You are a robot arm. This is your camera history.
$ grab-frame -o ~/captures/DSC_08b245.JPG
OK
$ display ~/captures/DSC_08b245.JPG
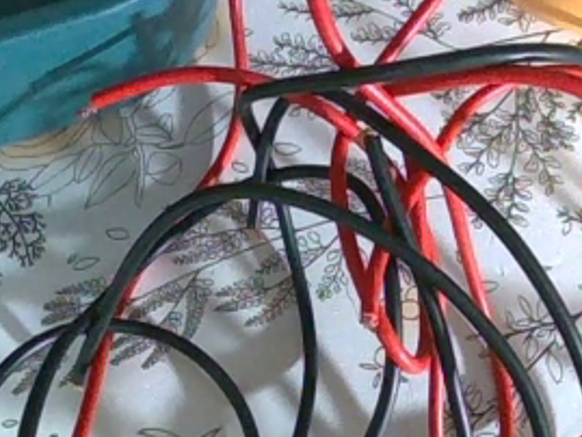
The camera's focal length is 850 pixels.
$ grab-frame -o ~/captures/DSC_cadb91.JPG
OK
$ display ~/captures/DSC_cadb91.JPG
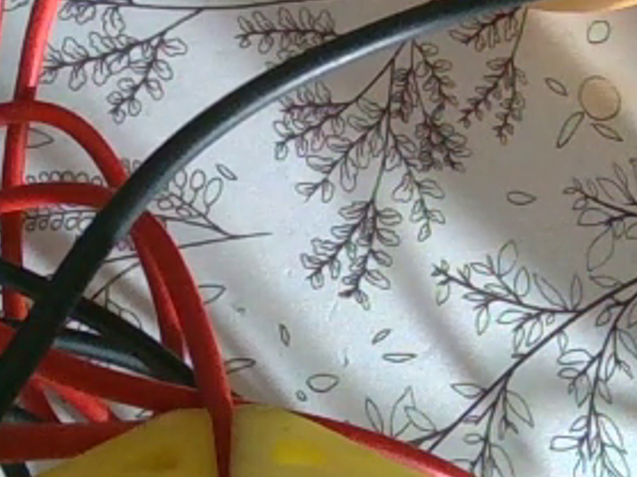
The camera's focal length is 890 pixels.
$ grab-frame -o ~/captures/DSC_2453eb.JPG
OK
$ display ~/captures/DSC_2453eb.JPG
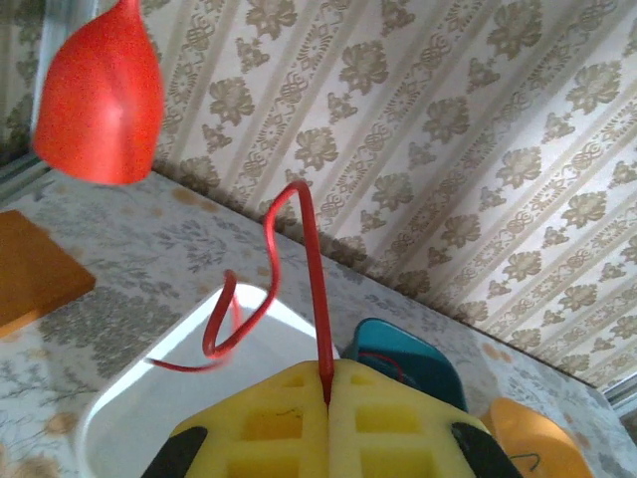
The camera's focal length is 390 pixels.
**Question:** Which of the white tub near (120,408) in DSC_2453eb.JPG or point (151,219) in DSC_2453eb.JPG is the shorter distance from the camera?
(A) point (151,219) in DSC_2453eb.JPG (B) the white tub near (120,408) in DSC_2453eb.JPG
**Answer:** (B) the white tub near (120,408) in DSC_2453eb.JPG

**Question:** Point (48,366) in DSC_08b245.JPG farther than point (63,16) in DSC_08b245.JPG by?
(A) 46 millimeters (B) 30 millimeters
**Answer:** (B) 30 millimeters

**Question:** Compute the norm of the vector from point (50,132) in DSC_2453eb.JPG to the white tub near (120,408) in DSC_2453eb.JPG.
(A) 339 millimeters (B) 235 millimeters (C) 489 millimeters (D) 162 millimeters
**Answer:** (B) 235 millimeters

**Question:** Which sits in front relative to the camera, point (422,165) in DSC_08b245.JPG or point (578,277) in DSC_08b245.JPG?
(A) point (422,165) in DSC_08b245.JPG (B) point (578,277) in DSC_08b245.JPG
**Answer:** (A) point (422,165) in DSC_08b245.JPG

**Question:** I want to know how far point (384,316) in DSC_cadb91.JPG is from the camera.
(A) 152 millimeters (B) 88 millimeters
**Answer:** (A) 152 millimeters

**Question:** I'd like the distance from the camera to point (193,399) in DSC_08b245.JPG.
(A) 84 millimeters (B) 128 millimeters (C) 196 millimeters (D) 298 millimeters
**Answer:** (C) 196 millimeters

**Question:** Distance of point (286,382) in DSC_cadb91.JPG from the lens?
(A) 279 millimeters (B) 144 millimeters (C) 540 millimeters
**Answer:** (B) 144 millimeters

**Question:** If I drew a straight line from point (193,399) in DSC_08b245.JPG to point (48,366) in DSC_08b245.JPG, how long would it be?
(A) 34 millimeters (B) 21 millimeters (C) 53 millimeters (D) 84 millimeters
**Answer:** (A) 34 millimeters

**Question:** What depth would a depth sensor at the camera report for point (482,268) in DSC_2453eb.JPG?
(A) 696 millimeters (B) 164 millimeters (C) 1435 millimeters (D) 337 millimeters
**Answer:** (A) 696 millimeters

